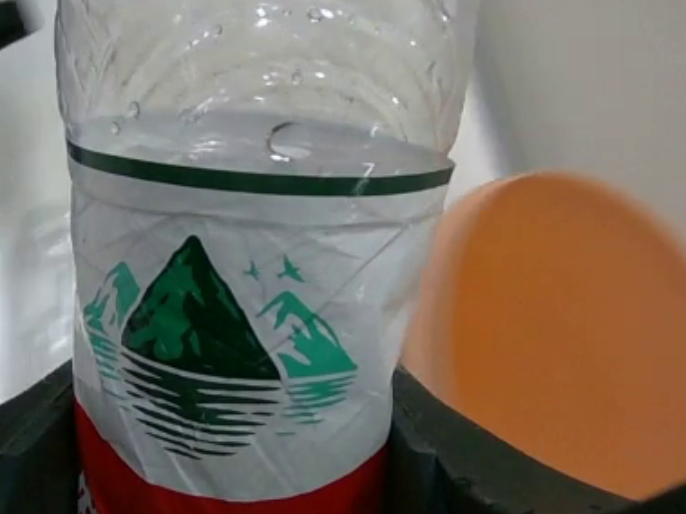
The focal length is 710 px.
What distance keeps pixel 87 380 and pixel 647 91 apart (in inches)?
26.68

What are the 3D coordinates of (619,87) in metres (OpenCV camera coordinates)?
(0.257, -0.158, 0.694)

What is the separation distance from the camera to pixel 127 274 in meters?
0.082

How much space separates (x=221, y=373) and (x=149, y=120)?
0.101ft

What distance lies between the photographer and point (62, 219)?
46.8cm

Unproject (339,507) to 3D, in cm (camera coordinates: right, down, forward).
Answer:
(-0.1, 2.9, 8.3)

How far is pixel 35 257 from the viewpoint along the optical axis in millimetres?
448

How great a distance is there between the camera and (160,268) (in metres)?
0.080

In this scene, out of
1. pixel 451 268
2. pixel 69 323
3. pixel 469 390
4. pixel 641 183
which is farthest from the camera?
pixel 641 183

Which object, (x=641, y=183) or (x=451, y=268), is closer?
(x=451, y=268)

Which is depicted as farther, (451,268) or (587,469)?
(587,469)

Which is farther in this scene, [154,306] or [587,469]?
[587,469]

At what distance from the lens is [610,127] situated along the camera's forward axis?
0.700 meters

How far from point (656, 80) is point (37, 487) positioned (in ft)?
2.284

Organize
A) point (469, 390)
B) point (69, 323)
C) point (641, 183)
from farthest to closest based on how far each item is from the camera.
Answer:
point (641, 183) → point (469, 390) → point (69, 323)

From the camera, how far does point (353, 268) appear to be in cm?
8.4

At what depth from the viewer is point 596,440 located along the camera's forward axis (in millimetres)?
455

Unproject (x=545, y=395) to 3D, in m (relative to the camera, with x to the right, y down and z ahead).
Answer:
(0.130, 0.090, 0.476)

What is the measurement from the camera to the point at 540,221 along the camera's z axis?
15.46 inches

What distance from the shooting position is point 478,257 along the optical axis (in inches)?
16.20

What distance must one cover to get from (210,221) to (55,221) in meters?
0.427

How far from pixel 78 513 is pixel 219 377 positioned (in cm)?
2.2

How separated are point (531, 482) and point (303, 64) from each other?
2.08 inches
